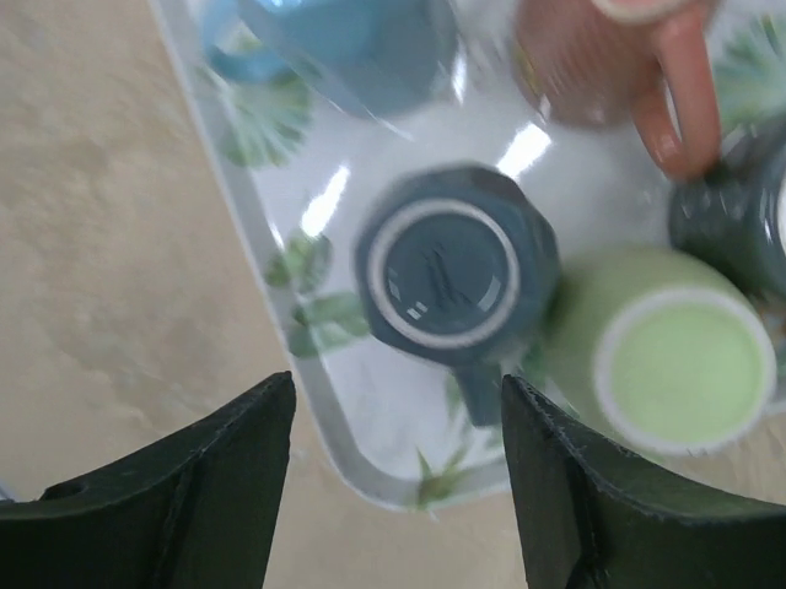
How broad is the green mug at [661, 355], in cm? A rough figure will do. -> 7 cm.
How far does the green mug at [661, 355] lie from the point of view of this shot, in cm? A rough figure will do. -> 17 cm.
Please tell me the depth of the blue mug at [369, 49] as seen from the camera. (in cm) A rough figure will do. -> 20 cm.
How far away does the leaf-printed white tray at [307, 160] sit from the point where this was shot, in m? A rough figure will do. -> 0.29 m.
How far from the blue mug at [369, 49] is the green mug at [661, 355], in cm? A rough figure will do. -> 15 cm.
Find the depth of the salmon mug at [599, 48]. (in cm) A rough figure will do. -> 18 cm.
